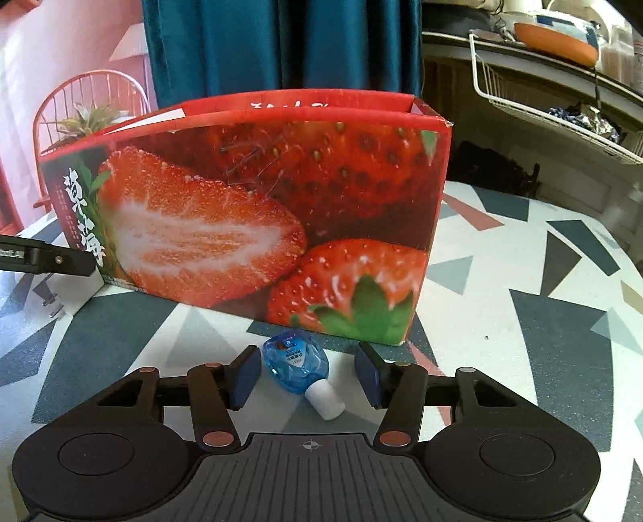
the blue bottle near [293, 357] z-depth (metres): 0.15
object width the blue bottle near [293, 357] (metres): 0.03
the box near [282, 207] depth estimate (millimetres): 135
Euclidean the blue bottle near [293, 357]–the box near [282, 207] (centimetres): 7
